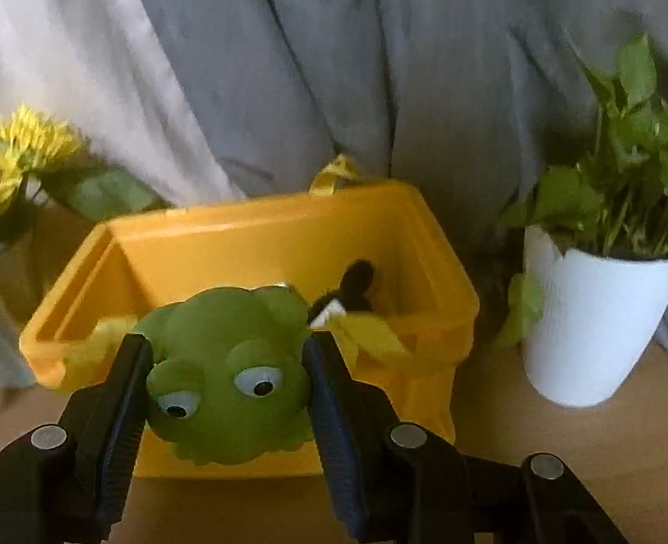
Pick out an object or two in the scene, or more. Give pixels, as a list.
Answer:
- wooden table [609, 470]

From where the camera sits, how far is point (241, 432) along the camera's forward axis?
9.9cm

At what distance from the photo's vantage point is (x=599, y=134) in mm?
308

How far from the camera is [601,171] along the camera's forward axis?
0.984ft

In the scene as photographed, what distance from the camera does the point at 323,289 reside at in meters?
0.45

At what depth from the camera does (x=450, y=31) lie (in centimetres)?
32.1

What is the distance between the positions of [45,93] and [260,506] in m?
0.43

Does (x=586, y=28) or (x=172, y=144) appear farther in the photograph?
(x=172, y=144)

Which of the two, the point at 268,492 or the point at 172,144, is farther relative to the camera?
the point at 172,144

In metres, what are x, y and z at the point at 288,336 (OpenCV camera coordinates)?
(-0.011, 0.016, 0.120)

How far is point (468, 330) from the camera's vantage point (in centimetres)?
27.0

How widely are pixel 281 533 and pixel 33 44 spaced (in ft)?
1.56

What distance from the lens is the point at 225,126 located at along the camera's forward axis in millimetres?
483

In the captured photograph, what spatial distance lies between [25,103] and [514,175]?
1.658 feet

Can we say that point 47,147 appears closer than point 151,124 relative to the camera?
Yes

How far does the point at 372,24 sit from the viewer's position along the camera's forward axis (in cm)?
37.5

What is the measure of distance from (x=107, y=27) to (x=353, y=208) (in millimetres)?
297

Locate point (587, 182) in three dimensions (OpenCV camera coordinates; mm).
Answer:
(162, -50, 269)
